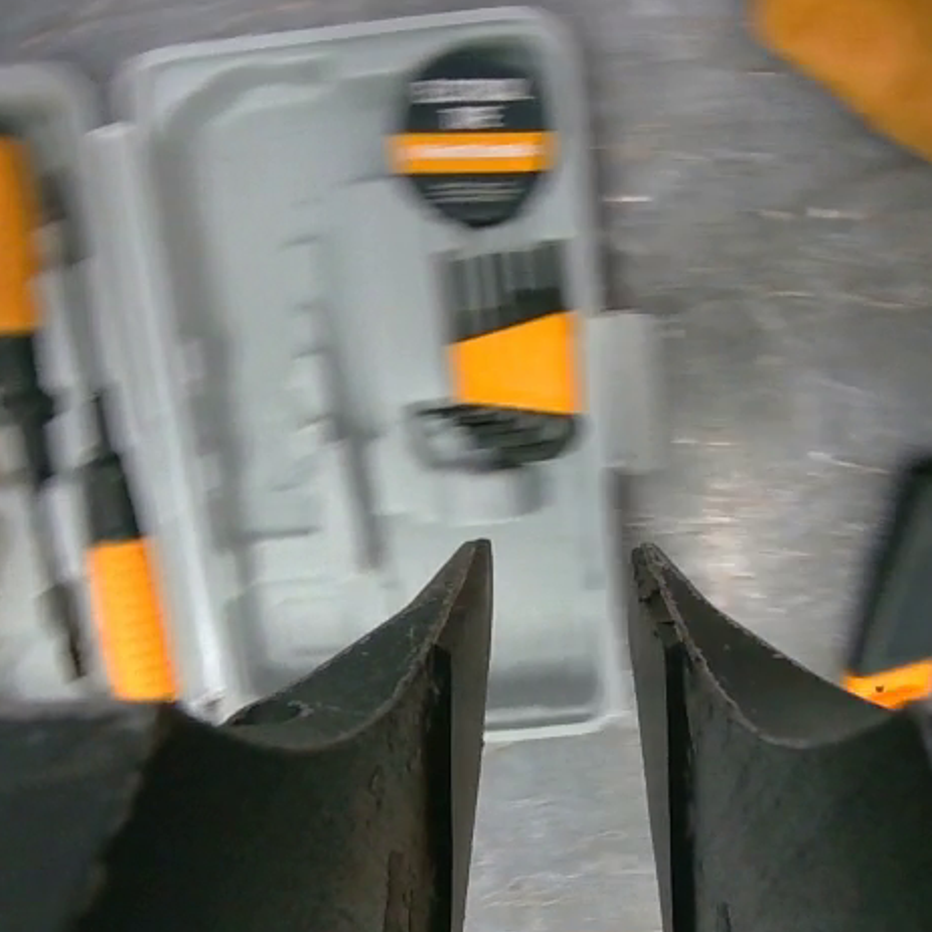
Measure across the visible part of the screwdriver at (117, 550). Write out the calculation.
Real span ≈ 1.9 cm
Edge pixels: (87, 556), (148, 544)
Apparent span = √((148 - 87)² + (556 - 544)²) = 62 px
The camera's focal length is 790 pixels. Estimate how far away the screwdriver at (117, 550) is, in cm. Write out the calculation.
Distance from the camera = focal length · real span / apparent span = 790 · 1.9 / 62 = 24.2 cm
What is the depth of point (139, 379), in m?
0.222
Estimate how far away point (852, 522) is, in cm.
24.5
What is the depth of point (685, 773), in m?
0.087
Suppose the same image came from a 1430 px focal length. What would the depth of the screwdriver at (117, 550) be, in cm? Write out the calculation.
Distance from the camera = focal length · real span / apparent span = 1430 · 1.9 / 62 = 43.8 cm
